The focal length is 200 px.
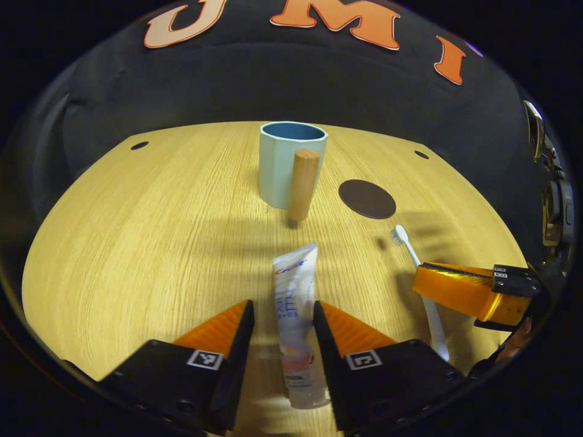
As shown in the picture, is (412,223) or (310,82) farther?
(310,82)

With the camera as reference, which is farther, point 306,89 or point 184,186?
point 306,89

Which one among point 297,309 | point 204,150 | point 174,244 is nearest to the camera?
point 297,309

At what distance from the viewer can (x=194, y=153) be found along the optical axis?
334mm

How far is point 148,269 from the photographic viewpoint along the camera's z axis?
0.524 feet

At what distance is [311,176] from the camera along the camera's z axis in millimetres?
171

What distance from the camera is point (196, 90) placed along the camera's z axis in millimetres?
383

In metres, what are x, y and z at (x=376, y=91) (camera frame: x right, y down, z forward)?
(0.254, -0.414, 0.405)

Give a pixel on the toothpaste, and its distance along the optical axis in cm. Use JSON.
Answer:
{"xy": [296, 315], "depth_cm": 13.4}

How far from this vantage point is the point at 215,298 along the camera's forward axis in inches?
6.04

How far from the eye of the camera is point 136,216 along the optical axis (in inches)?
8.15

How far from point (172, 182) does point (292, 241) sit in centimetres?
22.1

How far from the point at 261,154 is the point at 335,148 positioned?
247mm

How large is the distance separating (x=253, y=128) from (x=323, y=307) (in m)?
0.481

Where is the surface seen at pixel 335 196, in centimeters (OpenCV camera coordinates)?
(6.4, -3.5, 27.3)

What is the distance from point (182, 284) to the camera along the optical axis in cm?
15.7

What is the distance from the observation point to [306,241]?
21.3 cm

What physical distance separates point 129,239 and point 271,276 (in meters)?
0.186
